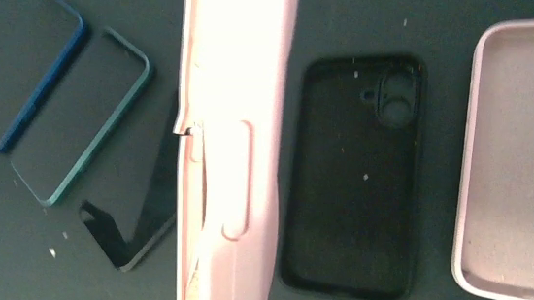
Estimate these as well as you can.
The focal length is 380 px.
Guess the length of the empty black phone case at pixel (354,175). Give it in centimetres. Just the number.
15.0
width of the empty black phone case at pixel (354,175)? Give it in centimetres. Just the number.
7.3
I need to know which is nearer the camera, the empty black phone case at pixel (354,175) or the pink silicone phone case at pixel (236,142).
pink silicone phone case
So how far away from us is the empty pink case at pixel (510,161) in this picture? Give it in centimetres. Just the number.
20.1
